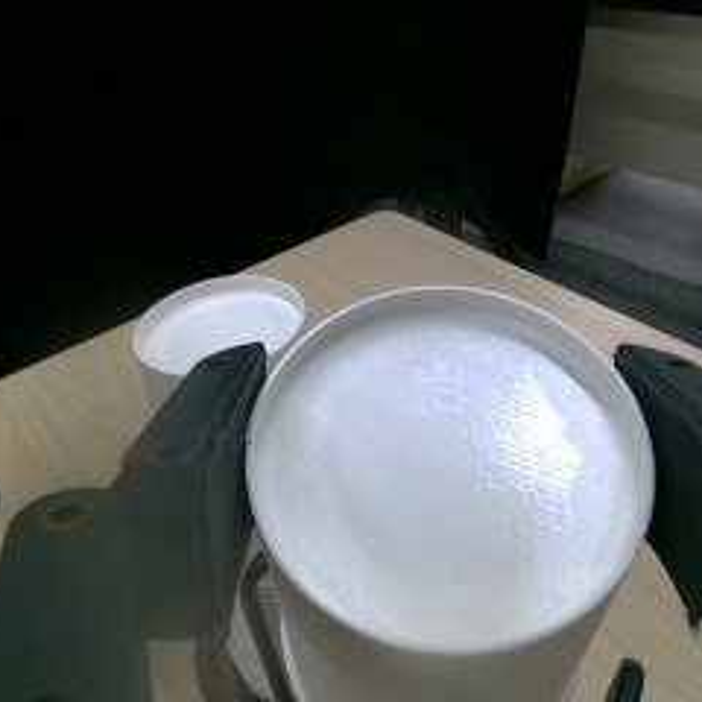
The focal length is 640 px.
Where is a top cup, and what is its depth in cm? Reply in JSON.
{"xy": [232, 311], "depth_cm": 20.8}
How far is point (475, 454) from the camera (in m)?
0.08
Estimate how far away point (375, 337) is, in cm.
9.0
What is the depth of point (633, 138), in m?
1.60
